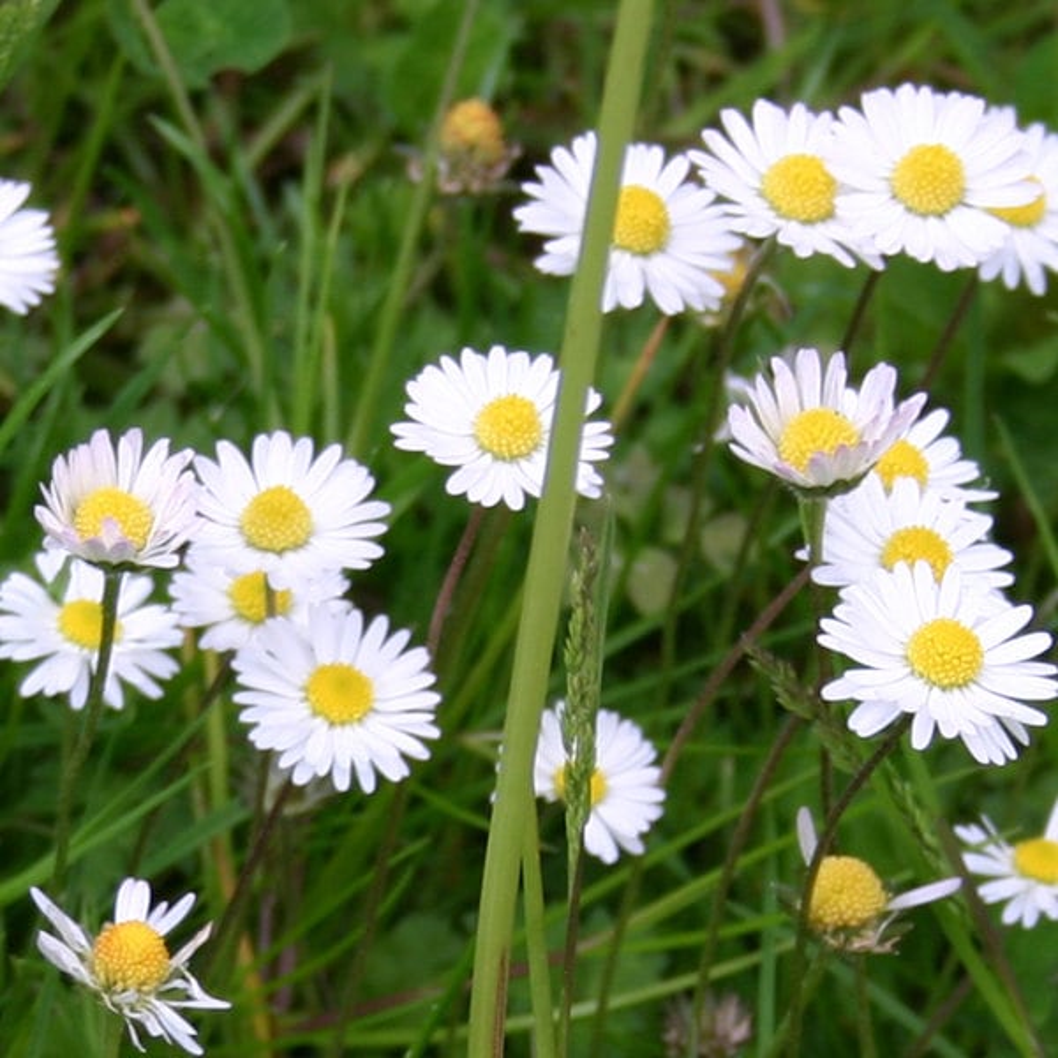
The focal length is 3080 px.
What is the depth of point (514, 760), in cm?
26.4
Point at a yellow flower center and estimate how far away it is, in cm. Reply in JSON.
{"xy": [815, 436], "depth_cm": 29.9}
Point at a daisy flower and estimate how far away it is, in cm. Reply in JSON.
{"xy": [642, 228], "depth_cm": 35.0}
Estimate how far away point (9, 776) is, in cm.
37.9
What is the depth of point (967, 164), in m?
0.347
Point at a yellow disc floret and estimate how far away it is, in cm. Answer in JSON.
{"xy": [115, 514], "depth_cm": 29.5}
